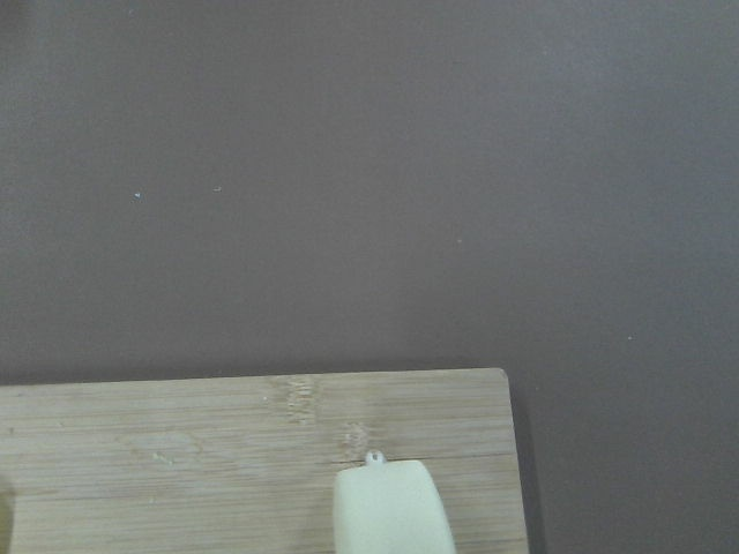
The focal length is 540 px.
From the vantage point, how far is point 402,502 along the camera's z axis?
0.165 meters

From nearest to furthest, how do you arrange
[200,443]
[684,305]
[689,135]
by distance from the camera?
[200,443] < [684,305] < [689,135]

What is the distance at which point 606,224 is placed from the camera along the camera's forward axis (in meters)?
0.260

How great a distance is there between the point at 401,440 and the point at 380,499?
0.044m

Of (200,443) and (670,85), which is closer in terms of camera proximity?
(200,443)

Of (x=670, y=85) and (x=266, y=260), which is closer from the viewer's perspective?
(x=266, y=260)

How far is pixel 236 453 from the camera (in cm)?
20.3

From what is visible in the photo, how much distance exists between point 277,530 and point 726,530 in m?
0.189

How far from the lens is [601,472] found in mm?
230

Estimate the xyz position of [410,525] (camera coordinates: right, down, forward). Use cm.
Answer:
(1.2, 7.3, 15.9)

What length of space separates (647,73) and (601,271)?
0.384 feet

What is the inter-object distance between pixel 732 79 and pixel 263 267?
0.269 metres

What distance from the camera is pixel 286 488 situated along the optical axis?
202 millimetres

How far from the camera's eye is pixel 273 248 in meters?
0.244

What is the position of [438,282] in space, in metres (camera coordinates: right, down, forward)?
(0.031, 0.001, 0.246)

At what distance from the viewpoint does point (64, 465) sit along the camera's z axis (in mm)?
198

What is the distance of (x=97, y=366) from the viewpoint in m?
0.225

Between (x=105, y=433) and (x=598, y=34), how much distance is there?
30.6 cm

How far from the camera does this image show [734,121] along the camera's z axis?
11.09 inches

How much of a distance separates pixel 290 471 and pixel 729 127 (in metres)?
0.277

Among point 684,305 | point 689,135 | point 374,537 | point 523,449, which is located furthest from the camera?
point 689,135

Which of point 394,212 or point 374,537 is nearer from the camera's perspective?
point 374,537

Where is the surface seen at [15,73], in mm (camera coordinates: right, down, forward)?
(-171, -100, 257)
